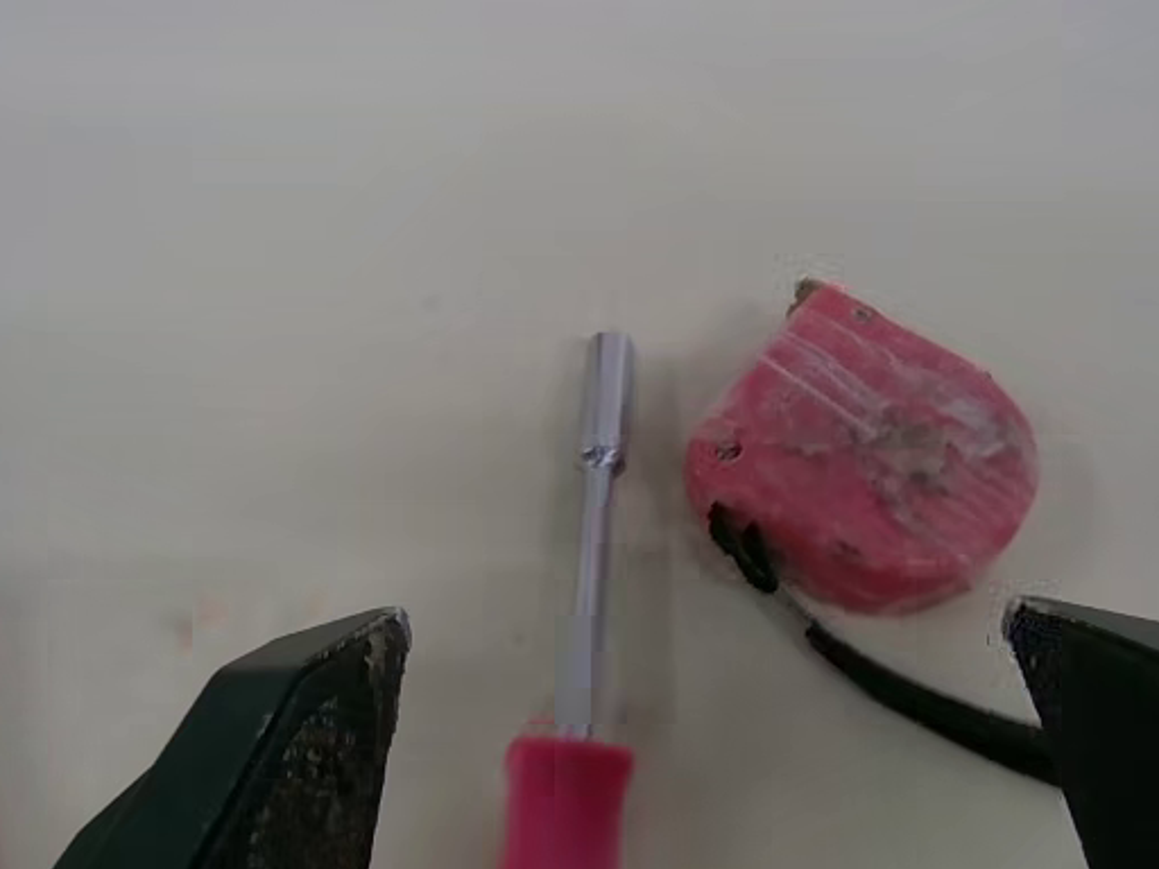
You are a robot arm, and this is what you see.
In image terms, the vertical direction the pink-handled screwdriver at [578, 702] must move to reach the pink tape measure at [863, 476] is up.
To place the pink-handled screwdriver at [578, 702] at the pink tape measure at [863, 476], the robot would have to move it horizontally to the right in the image.
